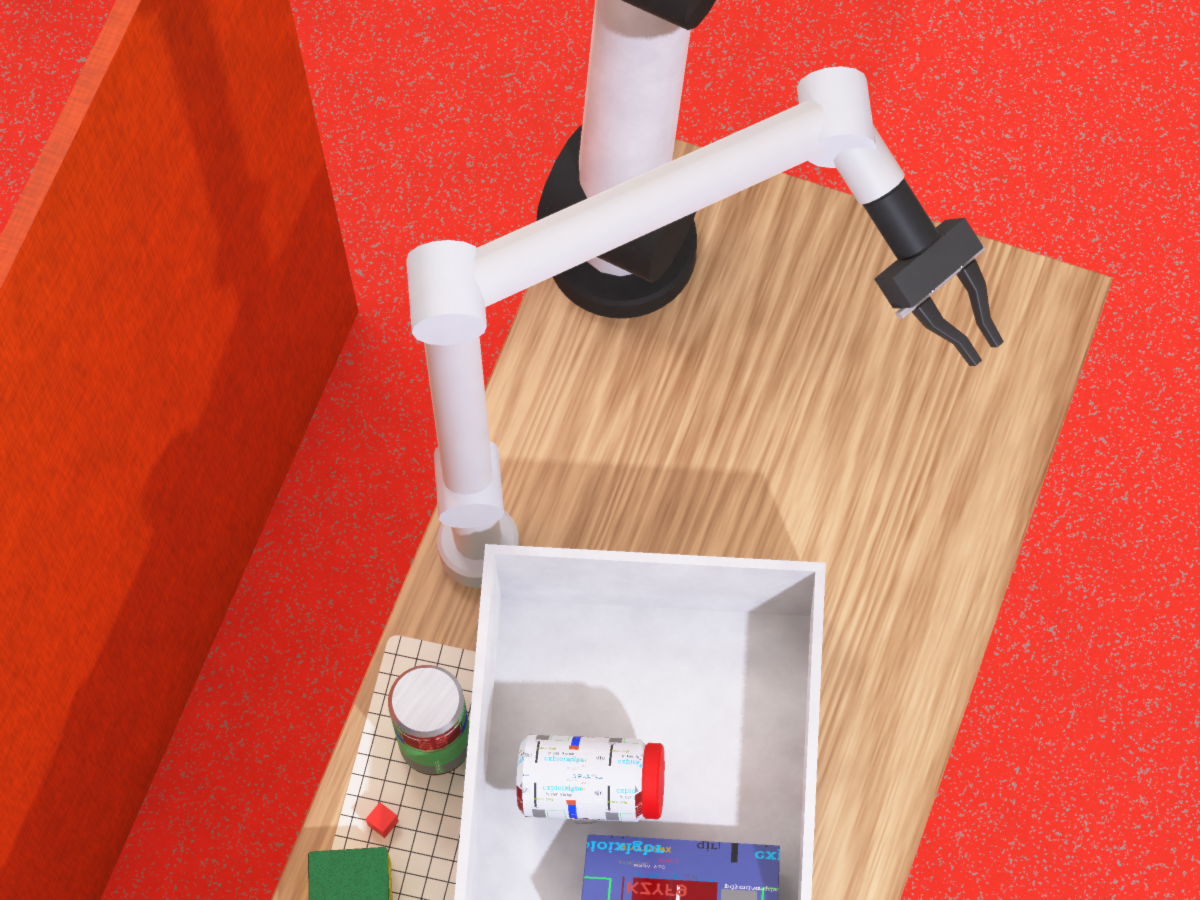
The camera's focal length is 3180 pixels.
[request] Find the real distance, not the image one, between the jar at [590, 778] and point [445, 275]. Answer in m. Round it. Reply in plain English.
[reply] The Euclidean distance from the jar at [590, 778] to point [445, 275] measures 0.5 m.
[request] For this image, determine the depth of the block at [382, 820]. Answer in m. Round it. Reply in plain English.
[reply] The z-distance from the camera to the block at [382, 820] is 2.8 m.
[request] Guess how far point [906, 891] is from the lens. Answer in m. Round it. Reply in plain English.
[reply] The distance between the lens and point [906, 891] is 3.5 m.
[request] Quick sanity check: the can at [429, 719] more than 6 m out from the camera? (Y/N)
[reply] N
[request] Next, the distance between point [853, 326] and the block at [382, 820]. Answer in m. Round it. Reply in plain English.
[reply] Measured point to point, point [853, 326] and the block at [382, 820] are 0.7 m apart.
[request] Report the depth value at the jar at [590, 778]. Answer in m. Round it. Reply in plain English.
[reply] The jar at [590, 778] appears at a camera distance of 2.7 m.
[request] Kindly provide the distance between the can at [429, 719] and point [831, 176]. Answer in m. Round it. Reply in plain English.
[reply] The direct distance between the can at [429, 719] and point [831, 176] works out to 1.3 m.
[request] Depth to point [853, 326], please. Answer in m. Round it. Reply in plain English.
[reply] From the lens, point [853, 326] is about 3.0 m away.
